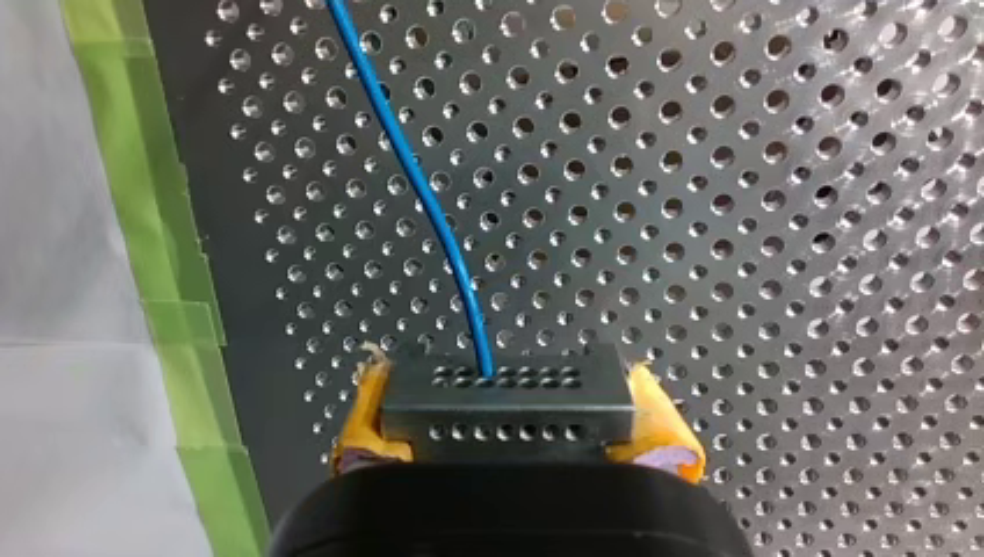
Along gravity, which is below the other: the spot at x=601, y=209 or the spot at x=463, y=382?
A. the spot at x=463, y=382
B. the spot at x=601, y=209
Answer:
B
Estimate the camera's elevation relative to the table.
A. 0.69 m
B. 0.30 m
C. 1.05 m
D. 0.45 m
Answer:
B
